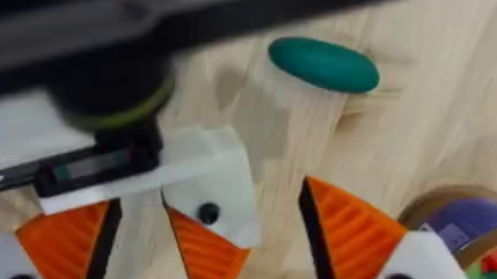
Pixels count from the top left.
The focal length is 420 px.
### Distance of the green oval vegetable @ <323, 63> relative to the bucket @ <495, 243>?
0.185 meters or so.

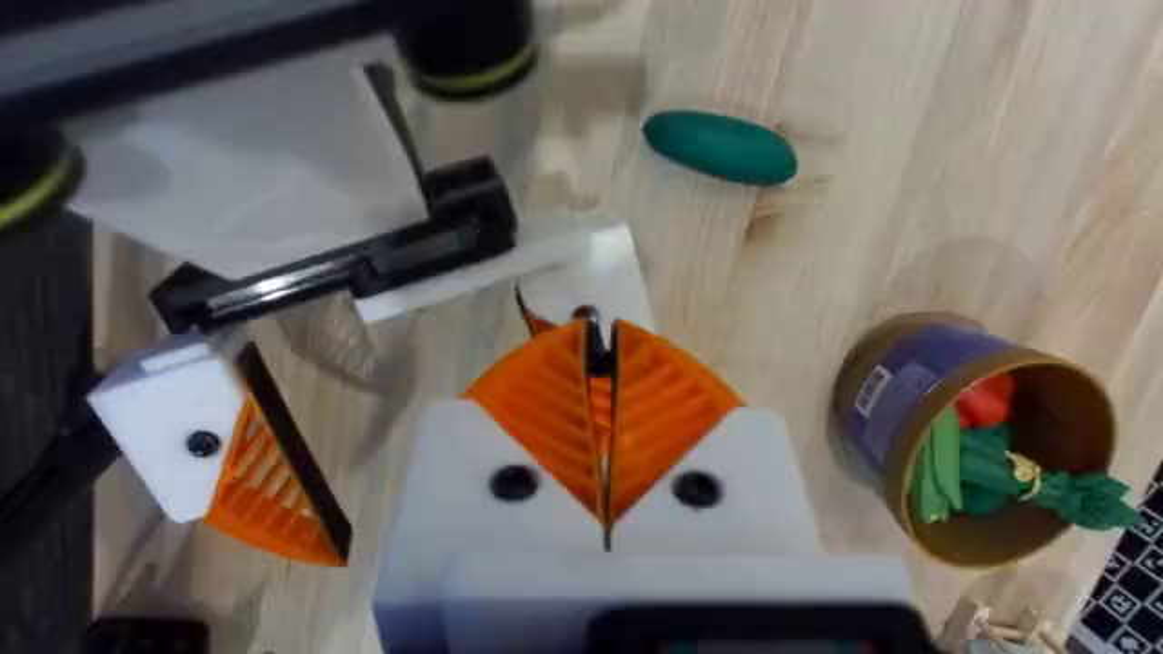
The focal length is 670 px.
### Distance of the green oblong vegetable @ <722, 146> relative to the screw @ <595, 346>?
0.197 meters or so.

